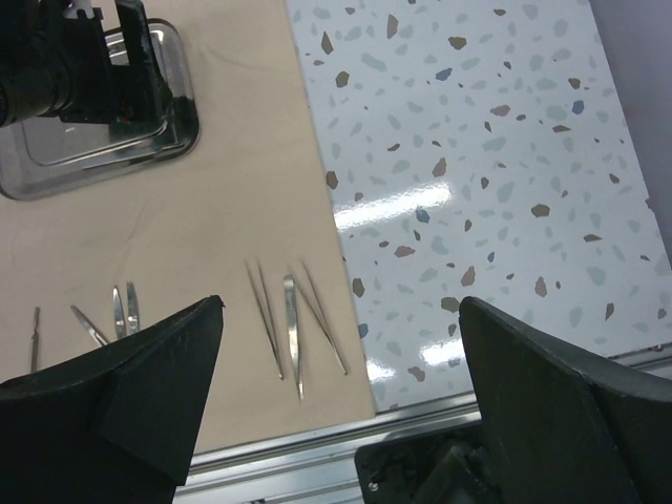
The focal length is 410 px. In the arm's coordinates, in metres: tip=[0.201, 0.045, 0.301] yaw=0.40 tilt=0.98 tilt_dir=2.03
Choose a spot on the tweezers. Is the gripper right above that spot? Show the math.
Tweezers: at (267, 314)
Where the gripper would land: (369, 303)
Error right in the picture ≈ -0.108 m
Error up in the picture ≈ -0.012 m
Picture right, in the arm's axes = (cos(yaw), sin(yaw)) = (cos(0.40), sin(0.40)) = (0.921, 0.389)
Picture up, in the arm's axes = (-sin(yaw), cos(yaw)) = (-0.389, 0.921)
Move = error right × picture right + error up × picture up = -0.108 × (0.921, 0.389) + (-0.012) × (-0.389, 0.921) = (-0.095, -0.053) m
Target = tip + move = (0.201, 0.045) + (-0.095, -0.053) = (0.106, -0.008) m
Distance to move = √((-0.095)² + (-0.053)²) = 0.109 m
Lined up (within 0.02 m)? 0.109 ≥ 0.02, so no
